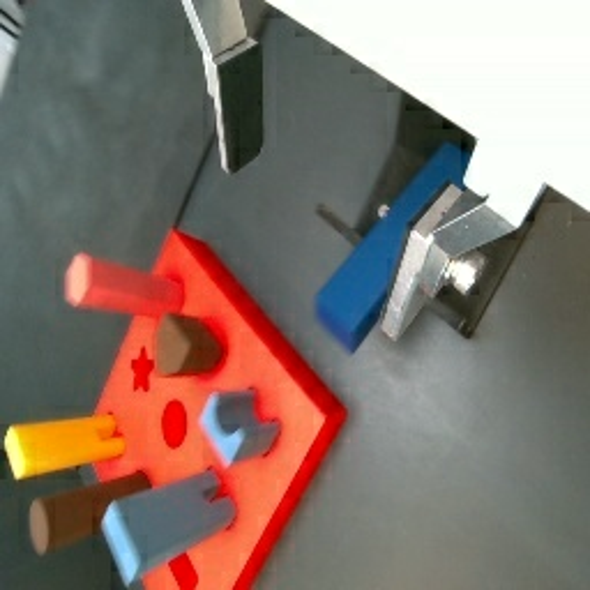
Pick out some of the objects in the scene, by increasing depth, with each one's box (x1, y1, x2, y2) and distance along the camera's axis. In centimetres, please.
light blue block: [101, 470, 235, 585]; 24.6 cm
light blue block: [201, 392, 281, 466]; 27.7 cm
brown block: [30, 472, 150, 555]; 28.8 cm
brown block: [154, 313, 224, 376]; 29.6 cm
yellow block: [5, 415, 124, 479]; 33.0 cm
red shape sorter board: [94, 230, 346, 590]; 37.6 cm

